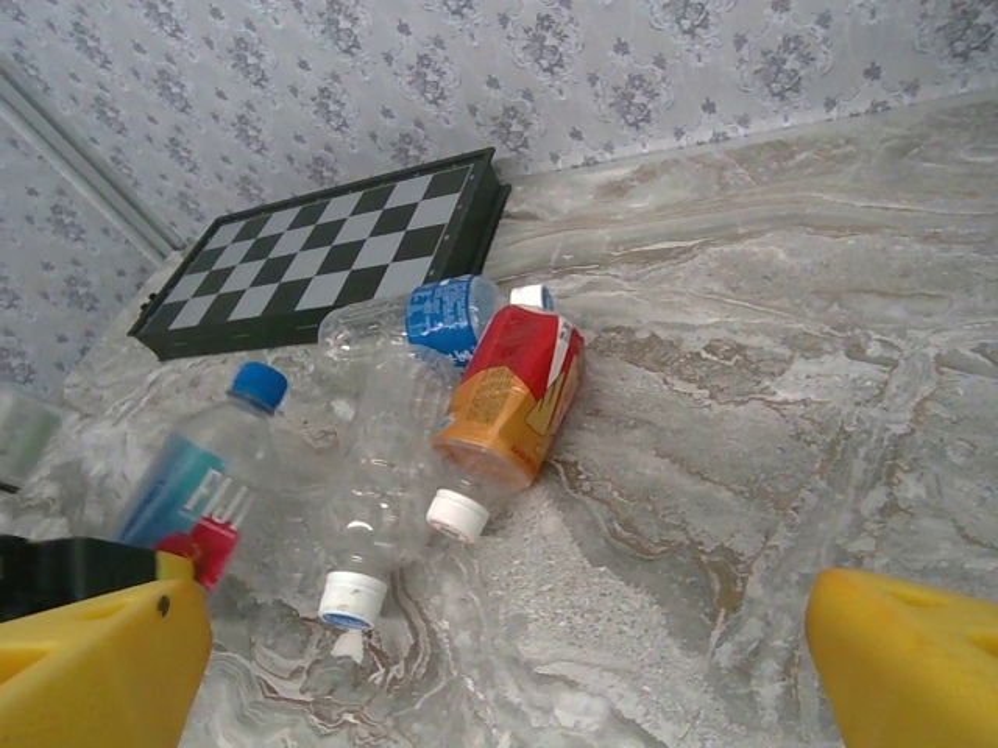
> Which of the white cap @ <354, 597> or the red label @ <515, 390> has the larger y coordinate if y increases downward in the image?
The white cap
> Scrolling through this picture from its lower end, which of the red label @ <515, 390> or the white cap @ <354, 597> do you come across first?
The white cap
> When swapping the white cap @ <354, 597> and the red label @ <515, 390>, which object travels toward the right of the frame: the white cap @ <354, 597> or the red label @ <515, 390>?
The white cap
